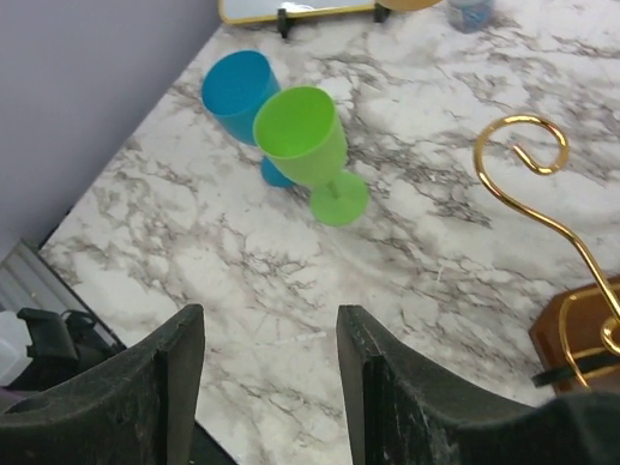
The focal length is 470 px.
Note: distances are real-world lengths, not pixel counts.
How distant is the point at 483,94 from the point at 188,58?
19.81 inches

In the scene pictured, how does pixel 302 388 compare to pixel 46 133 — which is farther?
pixel 46 133

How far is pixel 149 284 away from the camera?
2.094 ft

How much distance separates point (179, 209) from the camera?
0.674 metres

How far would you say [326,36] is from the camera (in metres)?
0.711

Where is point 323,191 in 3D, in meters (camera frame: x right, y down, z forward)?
(0.016, -0.052, 0.607)

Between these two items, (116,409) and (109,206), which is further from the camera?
(109,206)

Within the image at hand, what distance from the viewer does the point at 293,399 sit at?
0.518 meters

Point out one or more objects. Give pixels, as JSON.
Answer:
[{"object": "rack", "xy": [524, 162]}]

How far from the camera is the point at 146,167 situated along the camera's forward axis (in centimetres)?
72.5

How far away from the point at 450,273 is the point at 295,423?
0.236 m

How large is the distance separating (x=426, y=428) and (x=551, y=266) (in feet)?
1.610

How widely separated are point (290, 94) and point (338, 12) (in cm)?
28.4

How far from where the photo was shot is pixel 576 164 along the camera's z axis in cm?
52.5

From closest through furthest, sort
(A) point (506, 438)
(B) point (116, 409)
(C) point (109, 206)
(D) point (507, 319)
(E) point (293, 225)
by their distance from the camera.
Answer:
(A) point (506, 438), (B) point (116, 409), (D) point (507, 319), (E) point (293, 225), (C) point (109, 206)

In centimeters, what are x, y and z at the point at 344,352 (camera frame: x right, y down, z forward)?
(1.0, 3.4, 13.3)

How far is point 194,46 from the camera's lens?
82.6 cm

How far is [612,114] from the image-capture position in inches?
21.05
